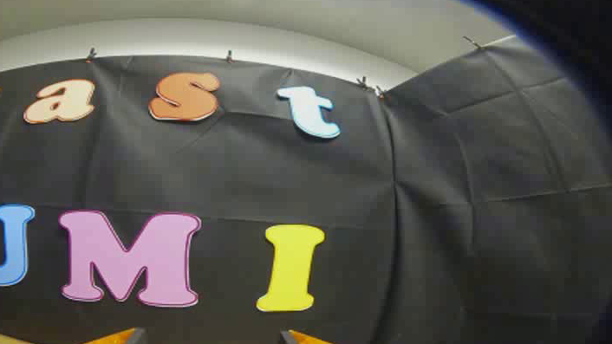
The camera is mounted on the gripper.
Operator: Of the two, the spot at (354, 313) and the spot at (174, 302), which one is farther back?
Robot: spot at (354, 313)
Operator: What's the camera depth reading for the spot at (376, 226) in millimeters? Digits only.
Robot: 816
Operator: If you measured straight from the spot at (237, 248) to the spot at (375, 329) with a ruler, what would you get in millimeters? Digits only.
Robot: 608
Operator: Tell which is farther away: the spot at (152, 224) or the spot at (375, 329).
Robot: spot at (375, 329)
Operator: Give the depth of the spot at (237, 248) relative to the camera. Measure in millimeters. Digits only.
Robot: 610
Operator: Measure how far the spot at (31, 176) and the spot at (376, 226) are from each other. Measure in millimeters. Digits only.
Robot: 1053
